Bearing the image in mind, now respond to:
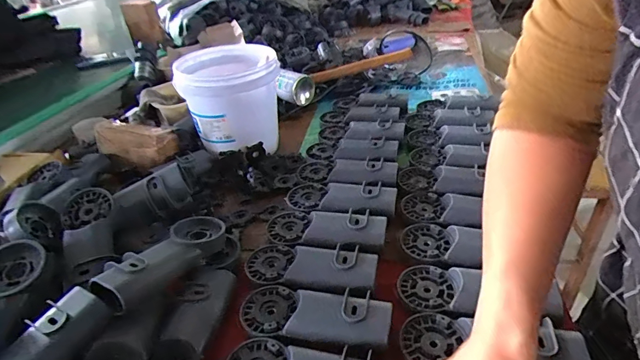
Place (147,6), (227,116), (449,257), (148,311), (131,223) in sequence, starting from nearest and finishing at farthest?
(148,311), (449,257), (131,223), (227,116), (147,6)

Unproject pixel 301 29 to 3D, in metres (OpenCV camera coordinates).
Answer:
(-0.058, -0.478, 1.262)

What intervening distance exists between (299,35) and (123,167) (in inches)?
29.17

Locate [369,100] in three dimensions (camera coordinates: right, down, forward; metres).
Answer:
(0.105, -0.169, 0.846)

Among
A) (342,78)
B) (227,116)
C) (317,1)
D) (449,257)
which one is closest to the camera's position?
(449,257)

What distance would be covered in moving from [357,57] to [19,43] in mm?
909

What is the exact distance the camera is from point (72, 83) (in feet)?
3.300

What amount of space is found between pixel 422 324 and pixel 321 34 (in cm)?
110.7

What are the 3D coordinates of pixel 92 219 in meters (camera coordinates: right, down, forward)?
(-0.285, 0.049, 0.498)

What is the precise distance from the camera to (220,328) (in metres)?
0.428

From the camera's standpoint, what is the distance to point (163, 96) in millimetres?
856

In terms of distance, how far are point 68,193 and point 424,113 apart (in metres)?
0.636

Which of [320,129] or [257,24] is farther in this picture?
[257,24]

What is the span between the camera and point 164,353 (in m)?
0.397

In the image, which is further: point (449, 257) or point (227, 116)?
point (227, 116)

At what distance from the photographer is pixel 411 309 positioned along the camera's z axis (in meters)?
0.431

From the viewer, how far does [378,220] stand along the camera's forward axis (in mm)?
521

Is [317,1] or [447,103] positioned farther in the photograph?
[317,1]

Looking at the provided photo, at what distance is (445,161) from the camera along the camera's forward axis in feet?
2.127

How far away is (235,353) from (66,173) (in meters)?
0.430

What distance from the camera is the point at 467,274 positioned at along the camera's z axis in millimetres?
437

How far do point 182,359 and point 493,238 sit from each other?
0.319 m

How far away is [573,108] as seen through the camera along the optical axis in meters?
0.278
